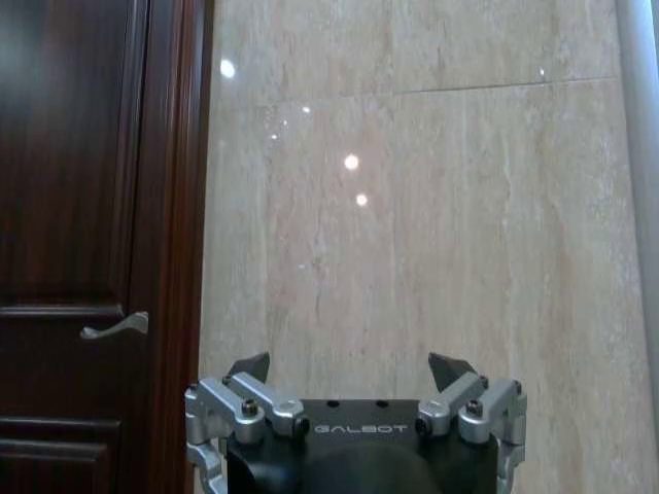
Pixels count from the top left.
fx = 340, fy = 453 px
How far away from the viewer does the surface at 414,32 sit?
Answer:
43.7 centimeters
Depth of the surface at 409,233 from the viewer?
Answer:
41.0 centimeters
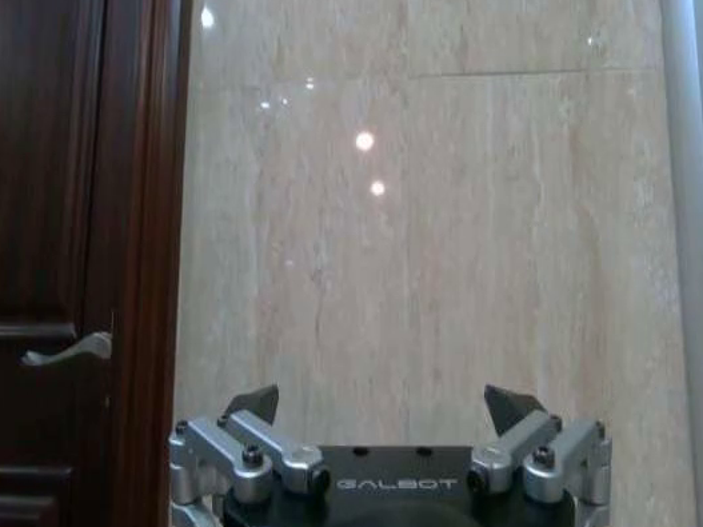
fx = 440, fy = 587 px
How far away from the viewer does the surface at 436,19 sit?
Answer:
47.8 centimeters
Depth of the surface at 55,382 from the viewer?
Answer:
59.2 centimeters
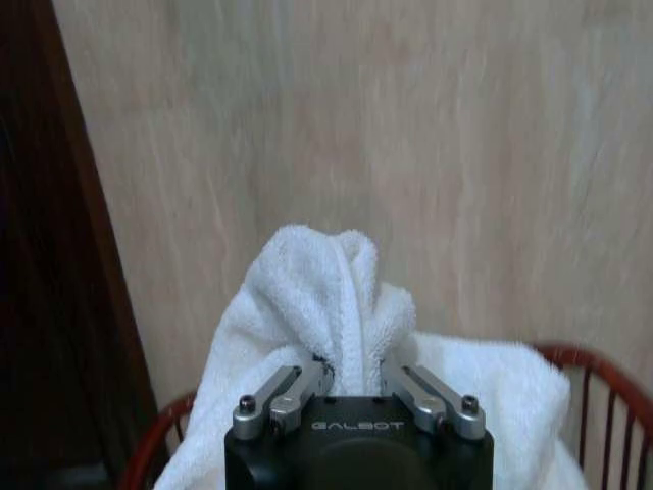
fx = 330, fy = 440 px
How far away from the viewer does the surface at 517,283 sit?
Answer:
31.9 centimeters
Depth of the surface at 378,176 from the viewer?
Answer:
30.8 centimeters
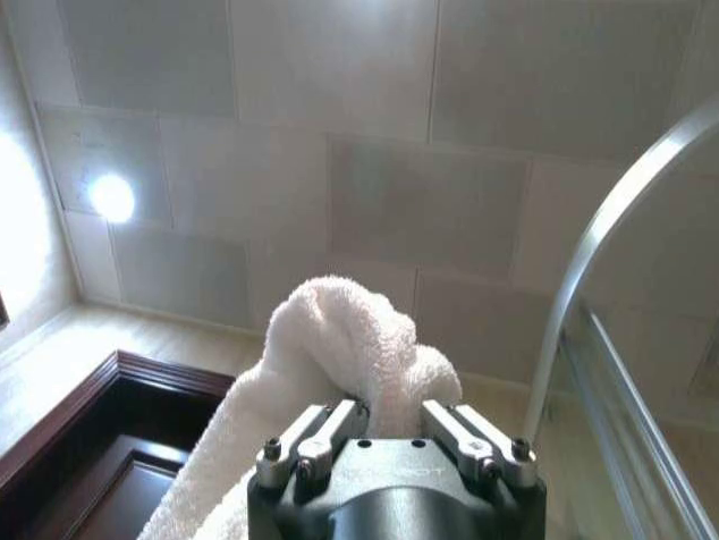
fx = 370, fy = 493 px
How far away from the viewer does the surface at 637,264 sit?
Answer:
104.1 centimeters
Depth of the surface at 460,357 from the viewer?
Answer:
129.4 centimeters
